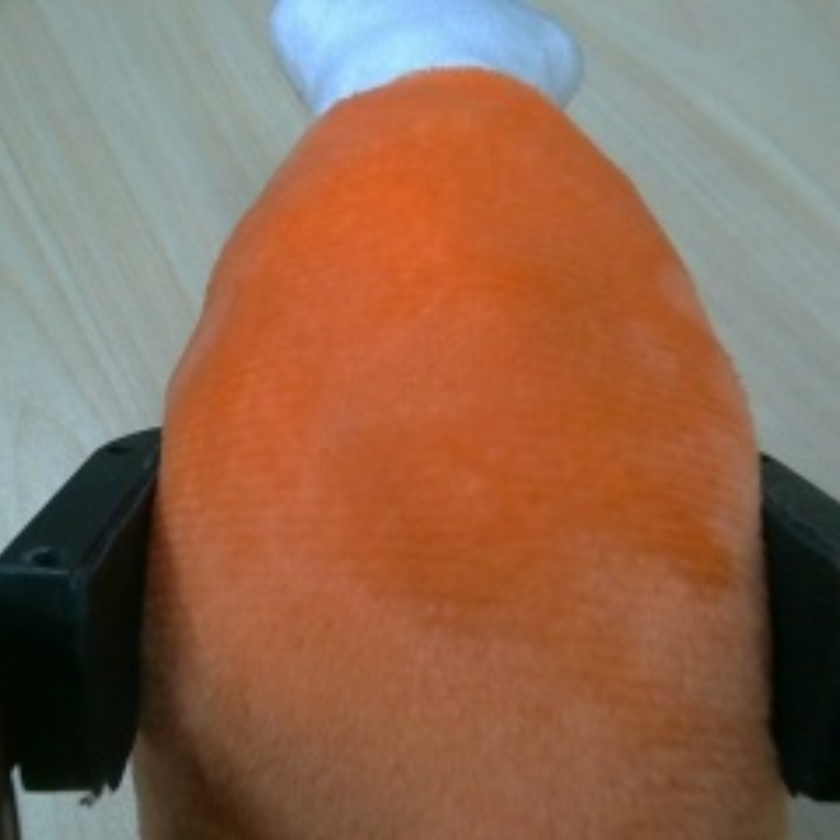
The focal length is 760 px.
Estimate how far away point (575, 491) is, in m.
0.068
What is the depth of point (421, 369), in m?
0.071
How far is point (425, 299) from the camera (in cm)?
7.3
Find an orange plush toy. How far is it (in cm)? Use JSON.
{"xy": [449, 456], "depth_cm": 6.8}
